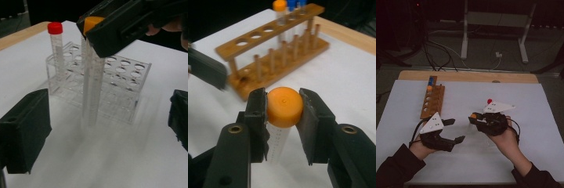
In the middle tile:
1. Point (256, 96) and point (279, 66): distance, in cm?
That's roughly 27.4 cm.
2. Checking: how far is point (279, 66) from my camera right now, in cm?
Depth: 34.6 cm.
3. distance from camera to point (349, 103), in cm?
The depth is 30.8 cm.
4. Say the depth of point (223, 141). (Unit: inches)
It's 2.1 in away.
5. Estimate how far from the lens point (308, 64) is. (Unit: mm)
Maybe 374 mm.
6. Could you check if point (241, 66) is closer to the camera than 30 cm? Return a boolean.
False
